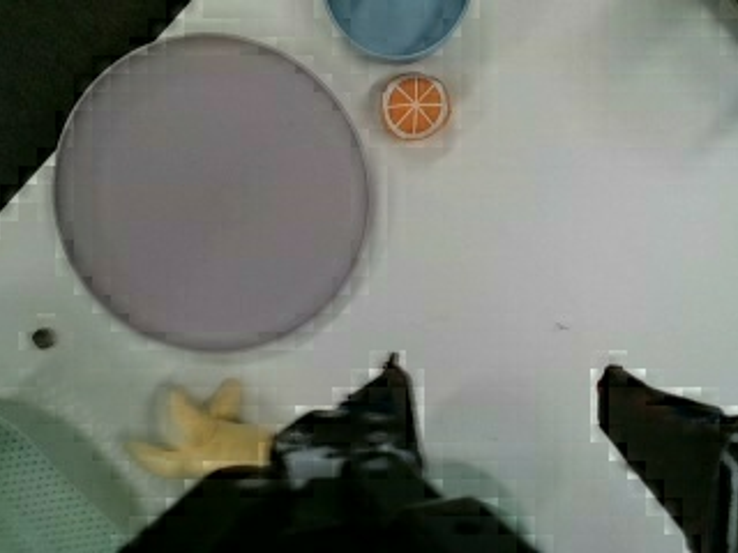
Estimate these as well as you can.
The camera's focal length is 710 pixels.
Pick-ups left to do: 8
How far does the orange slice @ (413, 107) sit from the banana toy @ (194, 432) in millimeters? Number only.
264

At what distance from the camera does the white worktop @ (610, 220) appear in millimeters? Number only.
503

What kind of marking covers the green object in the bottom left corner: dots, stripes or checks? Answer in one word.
Dots

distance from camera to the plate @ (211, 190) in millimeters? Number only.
485

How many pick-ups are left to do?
There are 8 pick-ups left to do.

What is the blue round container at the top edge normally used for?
It is normally used for holding food.

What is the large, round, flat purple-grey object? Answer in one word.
Plate

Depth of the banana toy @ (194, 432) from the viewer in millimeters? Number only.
477

